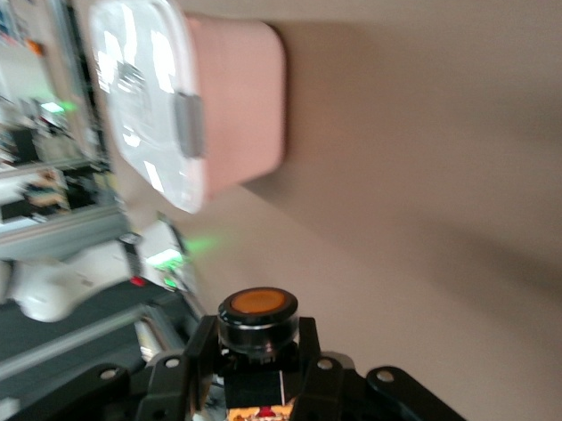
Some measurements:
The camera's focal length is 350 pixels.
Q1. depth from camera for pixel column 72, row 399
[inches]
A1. 3.9 in

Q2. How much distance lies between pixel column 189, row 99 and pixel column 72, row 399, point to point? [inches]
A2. 11.5 in

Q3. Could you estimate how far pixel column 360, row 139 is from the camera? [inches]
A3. 14.5 in

